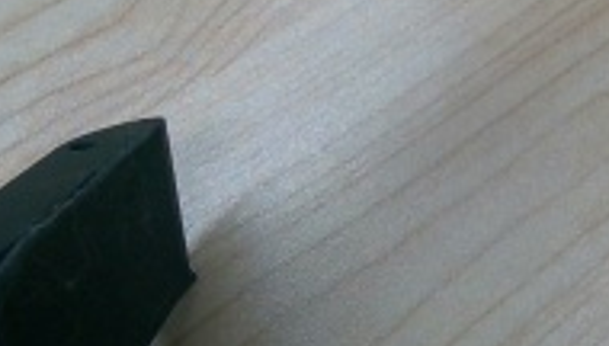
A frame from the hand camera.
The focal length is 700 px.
Operator: What's the camera's distance to pixel (402, 318)?
Robot: about 3.7 inches
Operator: Please tell me the depth of pixel (530, 334) as seen from the camera.
Robot: about 3.5 inches
Operator: How far off is pixel (280, 152) from whoever took this picture?
Robot: about 4.2 inches
